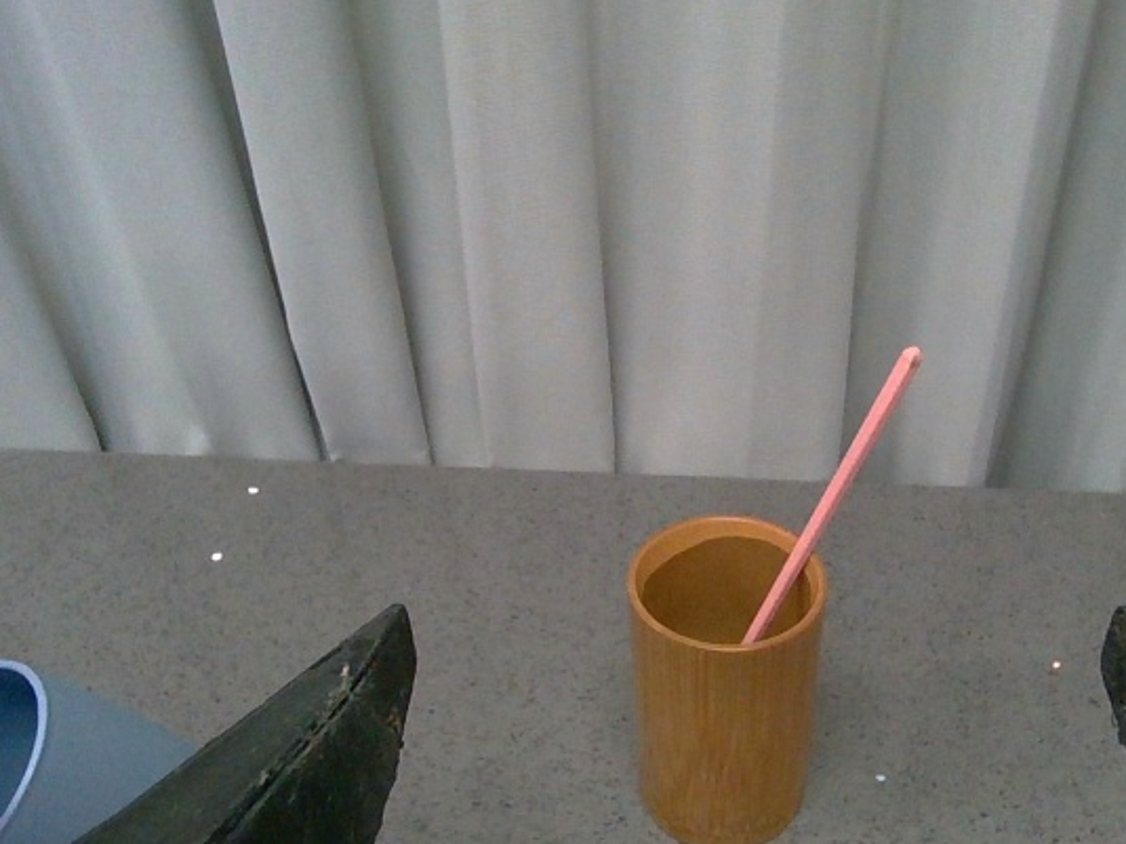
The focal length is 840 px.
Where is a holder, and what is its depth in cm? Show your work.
Position in the image: (727, 706)
Edge pixels: (636, 682), (815, 682)
Size in pixels = 815 - 636 = 179 px
Actual size ~ 7.3 cm
Distance = focal length * actual size / size in pixels = 840 * 7.3 / 179 = 34.3 cm
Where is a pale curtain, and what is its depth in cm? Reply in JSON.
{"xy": [634, 177], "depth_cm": 54.5}
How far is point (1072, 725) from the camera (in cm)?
43.6
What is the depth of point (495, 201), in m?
0.520
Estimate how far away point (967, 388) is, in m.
0.593
